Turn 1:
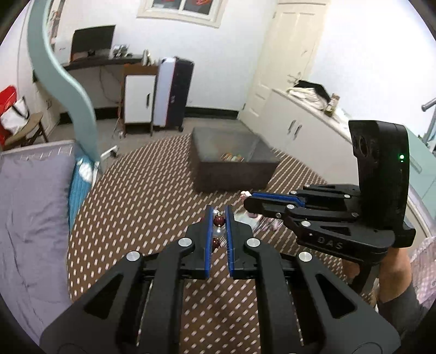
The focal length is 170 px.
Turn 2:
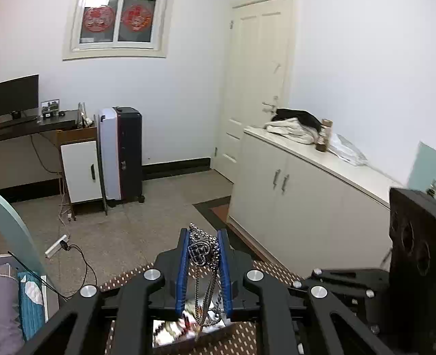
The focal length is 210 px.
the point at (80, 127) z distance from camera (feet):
3.9
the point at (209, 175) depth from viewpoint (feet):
8.0
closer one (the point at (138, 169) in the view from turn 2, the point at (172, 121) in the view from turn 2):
point at (138, 169) in the view from turn 2
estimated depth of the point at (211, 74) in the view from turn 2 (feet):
7.0
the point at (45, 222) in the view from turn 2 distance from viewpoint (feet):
4.0
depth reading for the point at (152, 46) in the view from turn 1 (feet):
4.7
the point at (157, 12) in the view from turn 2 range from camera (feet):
5.1
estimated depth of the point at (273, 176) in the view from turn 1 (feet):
1.2
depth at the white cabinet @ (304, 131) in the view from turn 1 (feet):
3.4
